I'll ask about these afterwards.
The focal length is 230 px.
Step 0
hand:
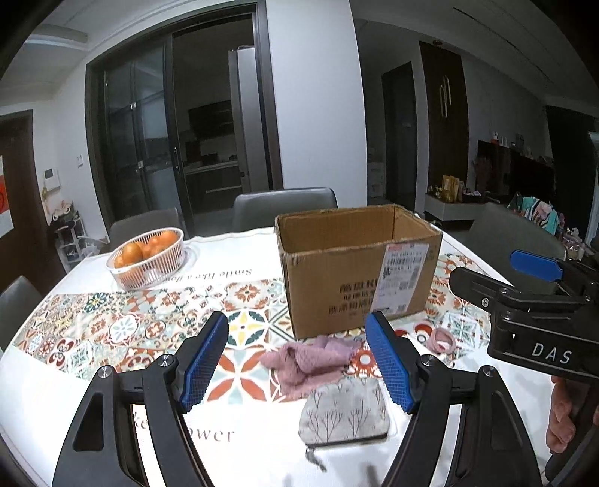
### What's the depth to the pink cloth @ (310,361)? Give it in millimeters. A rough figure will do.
253 mm

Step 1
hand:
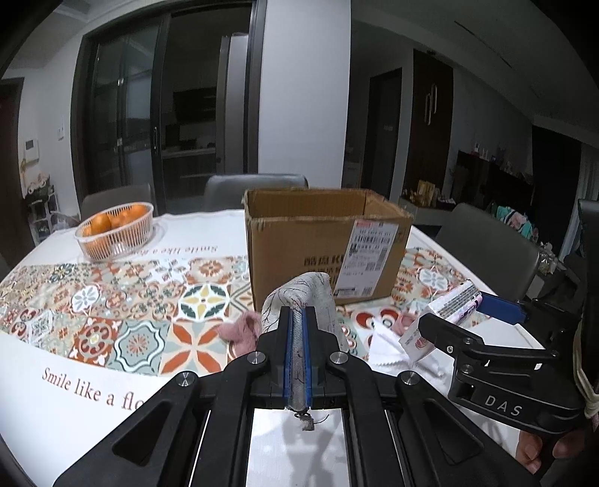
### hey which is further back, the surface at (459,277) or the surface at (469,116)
the surface at (469,116)

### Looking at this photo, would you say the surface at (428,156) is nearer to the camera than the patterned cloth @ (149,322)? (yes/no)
no

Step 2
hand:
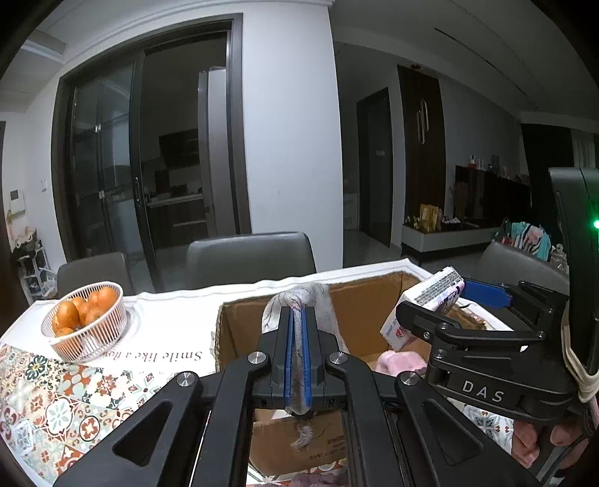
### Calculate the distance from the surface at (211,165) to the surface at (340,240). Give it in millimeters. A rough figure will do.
1004 mm

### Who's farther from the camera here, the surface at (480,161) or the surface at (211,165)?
the surface at (480,161)

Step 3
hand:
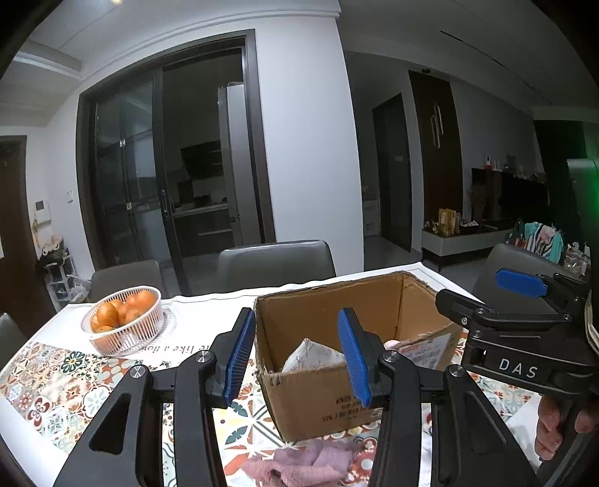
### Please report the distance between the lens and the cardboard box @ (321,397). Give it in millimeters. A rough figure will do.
191 mm

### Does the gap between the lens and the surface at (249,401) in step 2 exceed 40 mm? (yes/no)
yes

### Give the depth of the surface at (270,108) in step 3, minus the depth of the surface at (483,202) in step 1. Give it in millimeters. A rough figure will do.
-1339 mm

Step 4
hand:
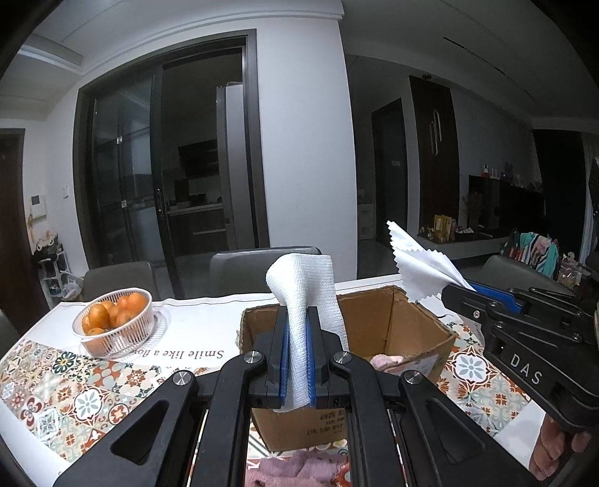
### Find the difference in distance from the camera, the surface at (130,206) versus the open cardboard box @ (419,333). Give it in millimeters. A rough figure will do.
1098 mm

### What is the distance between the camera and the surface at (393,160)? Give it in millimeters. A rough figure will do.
2790 mm

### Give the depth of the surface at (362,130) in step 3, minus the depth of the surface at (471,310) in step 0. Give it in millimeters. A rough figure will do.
2869 mm

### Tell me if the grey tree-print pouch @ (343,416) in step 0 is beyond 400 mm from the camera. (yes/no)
no

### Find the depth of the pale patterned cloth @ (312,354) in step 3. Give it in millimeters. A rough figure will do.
242 mm

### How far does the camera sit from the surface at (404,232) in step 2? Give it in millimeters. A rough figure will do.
2383 mm

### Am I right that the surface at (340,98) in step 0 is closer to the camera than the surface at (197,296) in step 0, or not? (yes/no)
no

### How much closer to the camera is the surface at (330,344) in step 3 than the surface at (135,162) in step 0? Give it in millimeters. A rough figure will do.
1034 mm

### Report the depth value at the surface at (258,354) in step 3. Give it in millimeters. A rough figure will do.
204 mm

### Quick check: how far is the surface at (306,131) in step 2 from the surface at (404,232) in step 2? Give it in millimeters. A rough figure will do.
1701 mm

